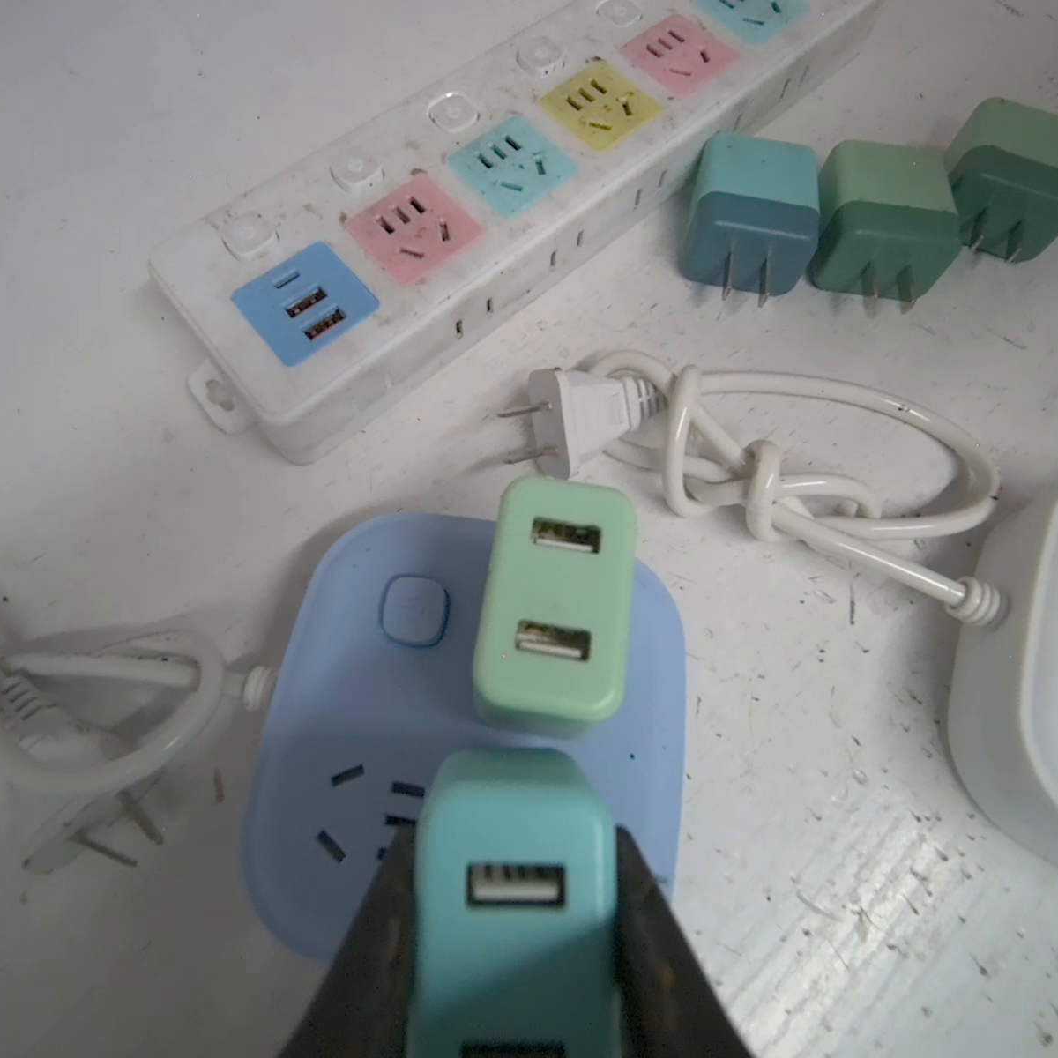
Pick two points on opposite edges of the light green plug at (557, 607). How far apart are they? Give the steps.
Actual span ~ 2.6 cm
Opposite edges: (483, 596), (630, 618)
Apparent span = sqrt((630 - 483)**2 + (618 - 596)**2) = 149 px
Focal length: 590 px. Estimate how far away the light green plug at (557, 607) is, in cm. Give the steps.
Depth = focal length * actual span / apparent span = 590 * 2.6 / 149 = 10.3 cm
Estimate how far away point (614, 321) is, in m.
0.218
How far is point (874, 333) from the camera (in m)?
0.217
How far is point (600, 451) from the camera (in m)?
0.186
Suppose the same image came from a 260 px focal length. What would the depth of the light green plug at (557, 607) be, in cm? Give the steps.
Depth = focal length * actual span / apparent span = 260 * 2.6 / 149 = 4.5 cm
